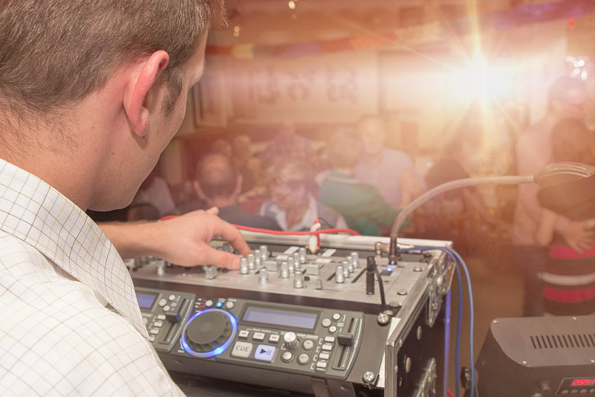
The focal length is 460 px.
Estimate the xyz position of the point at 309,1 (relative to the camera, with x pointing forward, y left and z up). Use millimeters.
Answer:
(2166, -56, 920)

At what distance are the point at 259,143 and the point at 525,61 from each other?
1.30 metres

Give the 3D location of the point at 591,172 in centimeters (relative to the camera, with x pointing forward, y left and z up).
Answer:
(88, -56, 5)

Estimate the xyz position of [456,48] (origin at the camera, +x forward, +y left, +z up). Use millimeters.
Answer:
(1977, -680, 639)

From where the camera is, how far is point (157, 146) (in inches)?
24.6

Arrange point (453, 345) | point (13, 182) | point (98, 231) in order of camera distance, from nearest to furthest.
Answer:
point (13, 182)
point (98, 231)
point (453, 345)

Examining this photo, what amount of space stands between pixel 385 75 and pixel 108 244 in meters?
1.77

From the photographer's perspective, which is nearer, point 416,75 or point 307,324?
point 307,324

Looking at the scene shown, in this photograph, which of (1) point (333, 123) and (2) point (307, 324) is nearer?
(2) point (307, 324)

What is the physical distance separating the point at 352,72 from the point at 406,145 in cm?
42

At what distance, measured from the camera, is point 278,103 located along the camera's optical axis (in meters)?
2.36

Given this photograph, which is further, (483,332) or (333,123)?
(333,123)

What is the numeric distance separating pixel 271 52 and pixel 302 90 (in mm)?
257

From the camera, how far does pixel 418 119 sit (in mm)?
2105

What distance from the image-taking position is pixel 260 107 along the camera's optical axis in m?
2.42

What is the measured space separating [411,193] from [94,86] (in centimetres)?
181

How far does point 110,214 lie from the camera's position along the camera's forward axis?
2.21 meters

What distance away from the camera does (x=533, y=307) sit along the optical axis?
79.9 inches

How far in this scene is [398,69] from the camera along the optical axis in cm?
209

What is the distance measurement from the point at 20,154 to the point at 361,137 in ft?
6.17

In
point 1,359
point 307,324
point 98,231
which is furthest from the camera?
point 307,324

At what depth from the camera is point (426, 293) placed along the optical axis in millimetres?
923

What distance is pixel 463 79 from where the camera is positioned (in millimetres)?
1987
